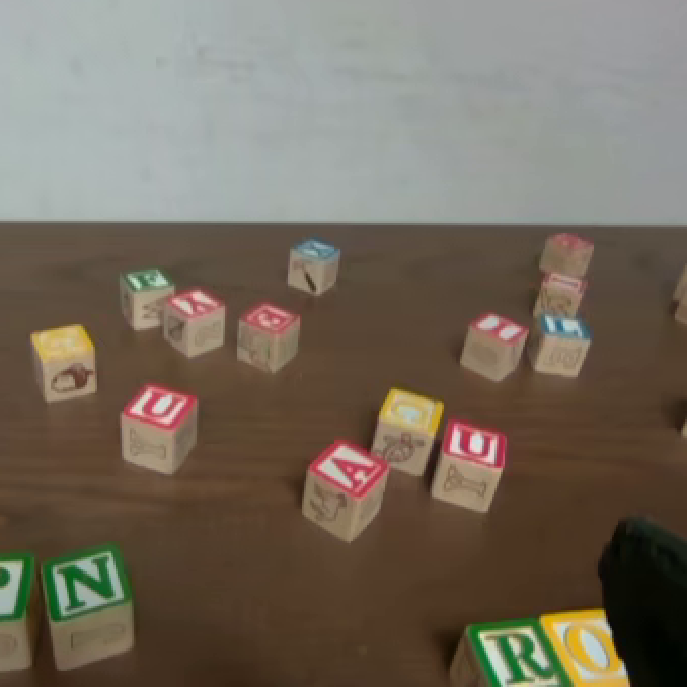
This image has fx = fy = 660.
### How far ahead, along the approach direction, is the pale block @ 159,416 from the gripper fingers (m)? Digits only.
0.203

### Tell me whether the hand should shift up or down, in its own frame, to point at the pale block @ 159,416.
down

